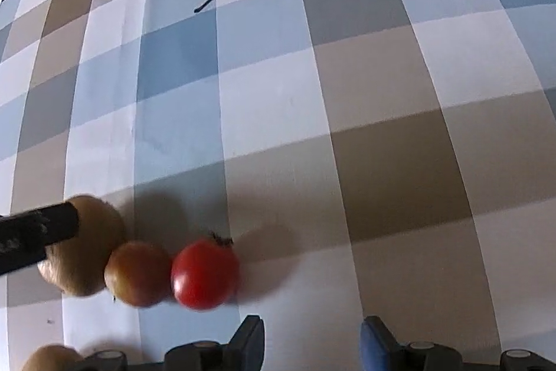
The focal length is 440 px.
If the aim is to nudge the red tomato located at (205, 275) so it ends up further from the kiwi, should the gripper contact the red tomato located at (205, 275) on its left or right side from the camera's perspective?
left
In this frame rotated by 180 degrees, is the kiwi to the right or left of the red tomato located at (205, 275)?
right
